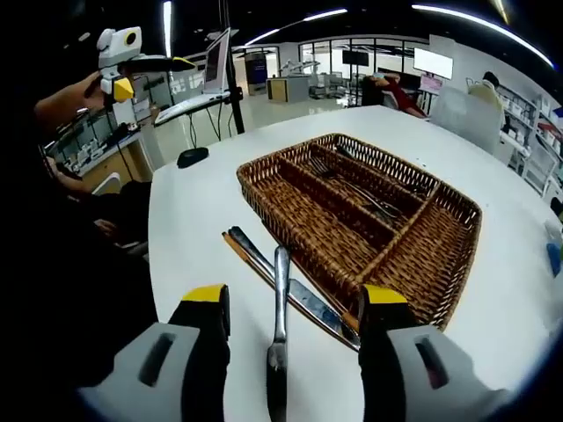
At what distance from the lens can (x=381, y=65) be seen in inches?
169.63

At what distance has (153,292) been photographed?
0.611 ft

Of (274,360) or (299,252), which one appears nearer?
(274,360)

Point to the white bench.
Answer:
[493,334]

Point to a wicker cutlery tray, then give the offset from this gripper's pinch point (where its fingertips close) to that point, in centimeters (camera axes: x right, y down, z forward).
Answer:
(440, 286), offset (17.3, 4.7, 3.2)

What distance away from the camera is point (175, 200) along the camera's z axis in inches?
13.44

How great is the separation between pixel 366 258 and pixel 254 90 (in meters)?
7.224

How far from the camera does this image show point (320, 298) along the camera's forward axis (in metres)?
0.185

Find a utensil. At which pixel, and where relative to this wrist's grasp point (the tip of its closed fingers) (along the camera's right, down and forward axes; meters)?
[280,334], offset (-0.024, 0.078, 0.029)

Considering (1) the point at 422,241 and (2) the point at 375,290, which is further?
(1) the point at 422,241

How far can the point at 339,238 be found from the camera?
0.781 ft

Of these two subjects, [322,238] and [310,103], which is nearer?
[322,238]

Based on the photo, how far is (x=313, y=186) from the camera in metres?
0.290

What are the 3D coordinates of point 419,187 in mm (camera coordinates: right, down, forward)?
(229, -30, 279)

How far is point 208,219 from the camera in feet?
0.960

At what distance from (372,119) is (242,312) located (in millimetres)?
806

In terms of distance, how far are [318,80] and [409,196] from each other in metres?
6.229

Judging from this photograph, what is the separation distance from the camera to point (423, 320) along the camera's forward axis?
0.443 ft

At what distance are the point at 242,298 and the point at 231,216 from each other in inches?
5.63

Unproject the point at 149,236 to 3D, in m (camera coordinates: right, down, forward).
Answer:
(-0.266, 0.059, 0.268)
